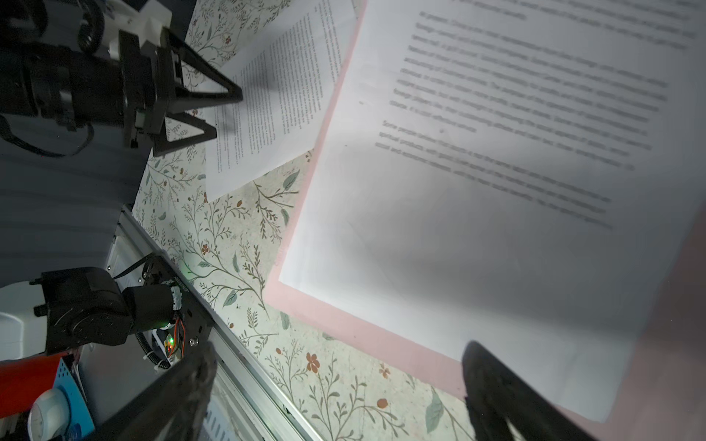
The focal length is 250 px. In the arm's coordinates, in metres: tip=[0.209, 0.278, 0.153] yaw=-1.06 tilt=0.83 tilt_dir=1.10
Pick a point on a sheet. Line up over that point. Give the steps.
Sheet: pixel (503, 143)
Where the gripper would land: (422, 306)
Error right in the image ≈ 0.070 m
Error up in the image ≈ 0.113 m
Image right, in the arm's axes = (cos(yaw), sin(yaw)) = (cos(-1.06), sin(-1.06)) = (0.489, -0.872)
Image up, in the arm's axes = (-sin(yaw), cos(yaw)) = (0.872, 0.489)
Move = error right · image right + error up · image up = 0.070 · (0.489, -0.872) + 0.113 · (0.872, 0.489) = (0.133, -0.006) m
Goal = tip + move = (0.209, 0.278) + (0.133, -0.006) = (0.342, 0.272) m
Distance to move = √(0.133² + (-0.006)²) = 0.133 m
Lined up to begin with (within 0.02 m)? 0.133 ≥ 0.02, so no
